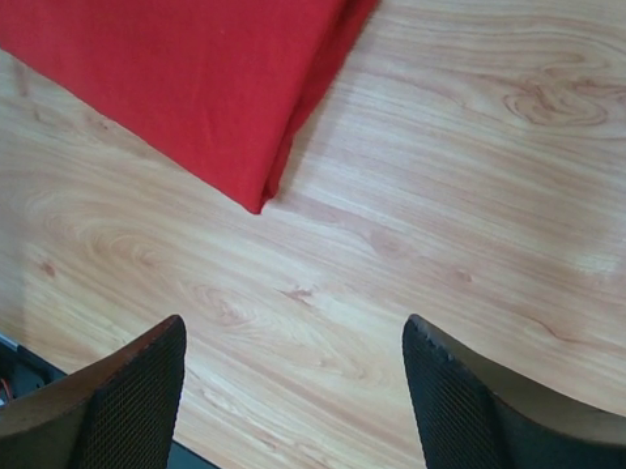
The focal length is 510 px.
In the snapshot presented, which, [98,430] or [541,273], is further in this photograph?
[541,273]

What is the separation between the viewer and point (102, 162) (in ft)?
1.276

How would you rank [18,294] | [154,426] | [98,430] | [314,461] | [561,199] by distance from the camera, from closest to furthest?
1. [98,430]
2. [154,426]
3. [561,199]
4. [314,461]
5. [18,294]

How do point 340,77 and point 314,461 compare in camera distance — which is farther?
point 314,461

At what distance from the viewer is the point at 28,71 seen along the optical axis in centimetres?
39.5

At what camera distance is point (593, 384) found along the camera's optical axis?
27.6 cm

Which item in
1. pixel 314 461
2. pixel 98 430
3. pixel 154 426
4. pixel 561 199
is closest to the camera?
pixel 98 430

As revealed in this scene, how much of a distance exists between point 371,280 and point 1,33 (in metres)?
0.334

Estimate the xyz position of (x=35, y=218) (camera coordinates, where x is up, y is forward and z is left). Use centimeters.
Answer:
(1.4, 44.6, 24.9)

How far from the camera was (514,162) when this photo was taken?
0.262m

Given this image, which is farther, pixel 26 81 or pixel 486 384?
pixel 26 81

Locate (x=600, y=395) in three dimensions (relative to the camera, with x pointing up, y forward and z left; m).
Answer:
(-0.089, 0.276, -0.158)

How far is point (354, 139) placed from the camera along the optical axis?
0.968 ft

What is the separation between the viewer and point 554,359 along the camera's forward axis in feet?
0.925

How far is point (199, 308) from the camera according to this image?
0.391m

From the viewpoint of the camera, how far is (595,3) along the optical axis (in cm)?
22.8

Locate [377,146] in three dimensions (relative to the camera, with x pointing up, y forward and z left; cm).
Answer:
(4.9, 29.0, -3.6)

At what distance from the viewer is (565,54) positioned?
0.239 meters

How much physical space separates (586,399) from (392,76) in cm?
20.8

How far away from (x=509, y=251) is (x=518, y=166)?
46 millimetres

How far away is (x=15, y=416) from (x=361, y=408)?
0.303 meters

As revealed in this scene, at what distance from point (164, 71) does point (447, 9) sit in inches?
7.22

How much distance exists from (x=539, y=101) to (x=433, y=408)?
186 mm
